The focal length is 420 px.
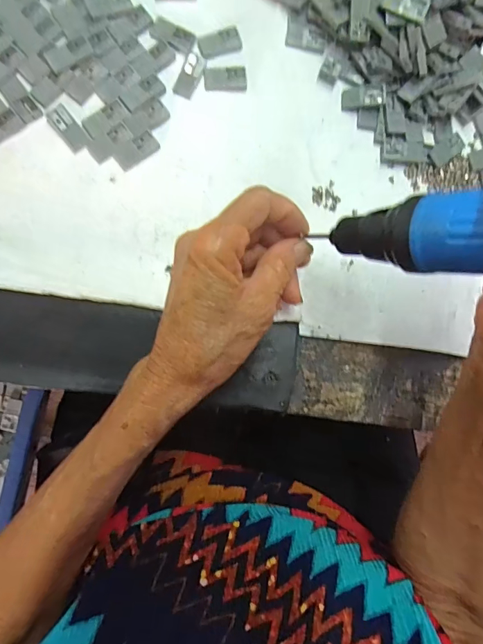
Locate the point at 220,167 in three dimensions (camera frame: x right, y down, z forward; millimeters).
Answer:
(-14, -101, 278)

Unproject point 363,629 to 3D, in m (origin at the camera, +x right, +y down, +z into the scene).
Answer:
(0.062, 0.155, 0.214)

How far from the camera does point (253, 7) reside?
0.287m

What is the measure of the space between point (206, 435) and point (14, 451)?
0.154m

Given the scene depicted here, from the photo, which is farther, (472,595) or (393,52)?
(393,52)

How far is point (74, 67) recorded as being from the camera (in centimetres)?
26.4

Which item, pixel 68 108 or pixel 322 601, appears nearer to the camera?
pixel 322 601

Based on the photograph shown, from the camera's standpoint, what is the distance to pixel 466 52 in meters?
0.292

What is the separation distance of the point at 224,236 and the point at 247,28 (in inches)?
7.02

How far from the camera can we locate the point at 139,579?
234mm

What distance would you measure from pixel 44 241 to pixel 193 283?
0.378 ft

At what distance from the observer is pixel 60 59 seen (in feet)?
0.862

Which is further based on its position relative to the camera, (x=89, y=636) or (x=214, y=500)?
(x=214, y=500)

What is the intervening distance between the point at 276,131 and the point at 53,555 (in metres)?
0.280

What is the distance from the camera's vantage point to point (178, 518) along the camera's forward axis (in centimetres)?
28.0

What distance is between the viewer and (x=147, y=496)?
1.033 ft

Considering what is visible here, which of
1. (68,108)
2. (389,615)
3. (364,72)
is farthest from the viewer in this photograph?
(364,72)

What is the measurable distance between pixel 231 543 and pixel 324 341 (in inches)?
5.47

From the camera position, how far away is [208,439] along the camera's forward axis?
365 millimetres

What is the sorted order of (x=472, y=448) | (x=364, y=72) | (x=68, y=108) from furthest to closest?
(x=364, y=72)
(x=68, y=108)
(x=472, y=448)

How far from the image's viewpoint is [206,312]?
0.201 meters

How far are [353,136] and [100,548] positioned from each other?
1.047 ft

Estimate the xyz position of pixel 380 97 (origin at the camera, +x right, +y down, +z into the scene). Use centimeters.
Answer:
(9.4, -15.2, 28.7)
